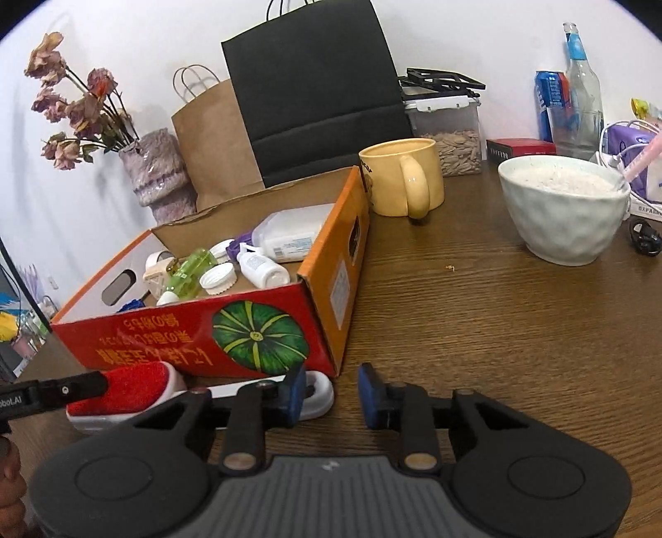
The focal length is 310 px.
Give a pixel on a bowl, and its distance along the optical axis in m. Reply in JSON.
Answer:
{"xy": [562, 207], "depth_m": 0.154}

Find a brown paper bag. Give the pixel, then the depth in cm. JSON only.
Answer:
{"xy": [215, 140], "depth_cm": 50.1}

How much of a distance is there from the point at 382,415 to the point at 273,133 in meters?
0.468

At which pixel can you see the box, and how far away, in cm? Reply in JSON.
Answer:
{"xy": [166, 339], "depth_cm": 18.5}

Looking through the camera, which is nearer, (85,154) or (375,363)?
(375,363)

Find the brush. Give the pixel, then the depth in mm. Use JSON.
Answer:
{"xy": [140, 389], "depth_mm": 173}

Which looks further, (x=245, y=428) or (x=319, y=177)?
(x=319, y=177)

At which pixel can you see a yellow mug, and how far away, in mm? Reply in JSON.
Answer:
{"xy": [397, 177], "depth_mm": 306}

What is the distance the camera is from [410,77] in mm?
346

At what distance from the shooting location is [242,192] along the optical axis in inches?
21.00

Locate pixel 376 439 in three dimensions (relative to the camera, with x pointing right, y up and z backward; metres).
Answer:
(0.022, -0.069, -0.140)

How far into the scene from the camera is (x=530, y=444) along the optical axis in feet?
0.180

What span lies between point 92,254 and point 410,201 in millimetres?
1188

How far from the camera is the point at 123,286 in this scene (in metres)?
0.341

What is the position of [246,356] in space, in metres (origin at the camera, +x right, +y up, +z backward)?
(-0.051, -0.035, -0.177)

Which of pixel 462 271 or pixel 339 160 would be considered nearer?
pixel 462 271

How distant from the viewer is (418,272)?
242 millimetres

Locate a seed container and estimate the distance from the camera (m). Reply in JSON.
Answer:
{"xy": [450, 128], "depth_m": 0.372}

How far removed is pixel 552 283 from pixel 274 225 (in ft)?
0.851

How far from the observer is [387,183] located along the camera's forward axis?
0.318 metres

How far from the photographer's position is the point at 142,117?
54.7 cm

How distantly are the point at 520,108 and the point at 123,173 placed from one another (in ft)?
3.149

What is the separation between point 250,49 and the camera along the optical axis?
351mm
